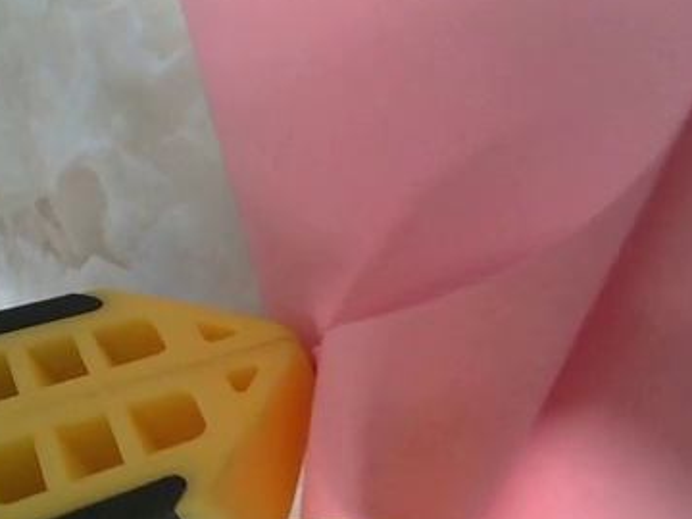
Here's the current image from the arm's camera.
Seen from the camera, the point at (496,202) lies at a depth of 10.4 cm.
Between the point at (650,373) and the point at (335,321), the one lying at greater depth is the point at (335,321).
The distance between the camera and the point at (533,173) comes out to 9.9 cm.
